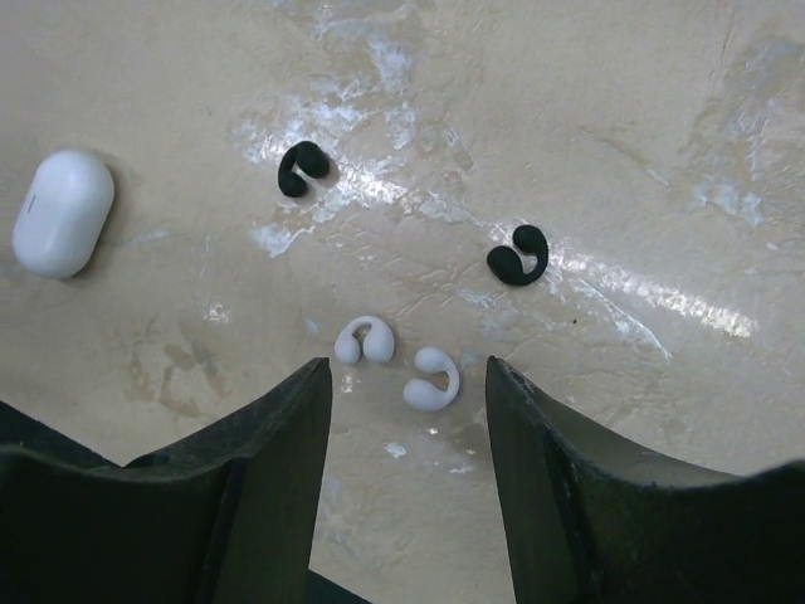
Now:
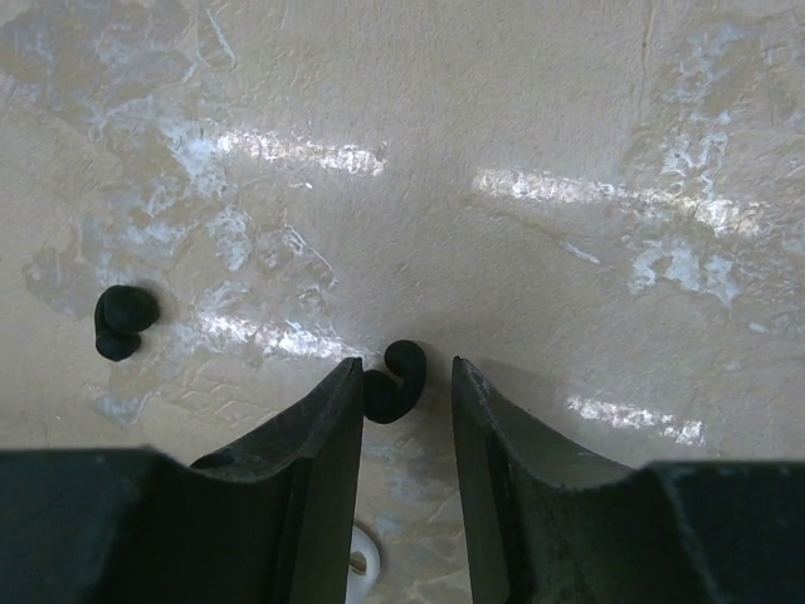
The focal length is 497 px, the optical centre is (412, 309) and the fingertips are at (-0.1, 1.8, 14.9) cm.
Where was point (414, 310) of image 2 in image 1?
[528, 197]
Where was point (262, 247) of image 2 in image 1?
[424, 135]
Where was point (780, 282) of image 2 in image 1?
[791, 217]
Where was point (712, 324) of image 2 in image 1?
[740, 239]
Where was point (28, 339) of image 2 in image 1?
[214, 175]
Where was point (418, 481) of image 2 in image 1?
[502, 326]
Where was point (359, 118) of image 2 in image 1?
[517, 60]
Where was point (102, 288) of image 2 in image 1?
[288, 145]
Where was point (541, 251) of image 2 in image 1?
[629, 170]
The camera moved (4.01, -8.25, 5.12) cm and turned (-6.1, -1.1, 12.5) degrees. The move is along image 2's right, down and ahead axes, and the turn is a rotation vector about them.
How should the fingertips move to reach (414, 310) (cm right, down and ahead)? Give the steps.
Same point in image 1: (528, 197)
Lens distortion: small
Corrected for the turn = (528, 197) rotated by (6.1, 1.1, -12.5) degrees = (508, 115)
Disparity in y = 115 - 310 = -195 px
Pixels from centre = 115 - 309 = -194 px
Depth = (focal length · move down - pixels from centre · move ahead) / disparity = (497 · (-8.25) - (-194) · 5.12) / (-195) = (-4100.25 - (-993.28)) / (-195) = -3106.97 / (-195) = 15.9 cm
Right of the camera = (x - centre x) · depth / focal length = (414 - 412) · 15.9 / 497 = 0.1 cm
Down from the camera = (y - centre y) · depth / focal length = (310 - 309) · 15.9 / 497 = 0.0 cm
Offset = (right, down, depth) - fingertips = (0.1, 0.0, 15.9) - (-0.1, 1.8, 14.9) = (0.2, -1.8, 1.0) cm
Between the fingers? no
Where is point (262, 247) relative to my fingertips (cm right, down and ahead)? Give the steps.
Same point in image 1: (424, 135)
Lens distortion: small
Corrected for the turn = (424, 135) rotated by (6.1, 1.1, -12.5) degrees = (389, 74)
Disparity in y = 74 - 247 = -173 px
Pixels from centre = 74 - 309 = -235 px
Depth = (focal length · move down - pixels from centre · move ahead) / disparity = (497 · (-8.25) - (-235) · 5.12) / (-173) = (-4100.25 - (-1203.2)) / (-173) = -2897.05 / (-173) = 16.7 cm
Right of the camera = (x - centre x) · depth / focal length = (262 - 412) · 16.7 / 497 = -5.0 cm
Down from the camera = (y - centre y) · depth / focal length = (247 - 309) · 16.7 / 497 = -2.1 cm
Offset = (right, down, depth) - fingertips = (-5.0, -2.1, 16.7) - (-0.1, 1.8, 14.9) = (-4.9, -3.9, 1.8) cm
Between the fingers? no
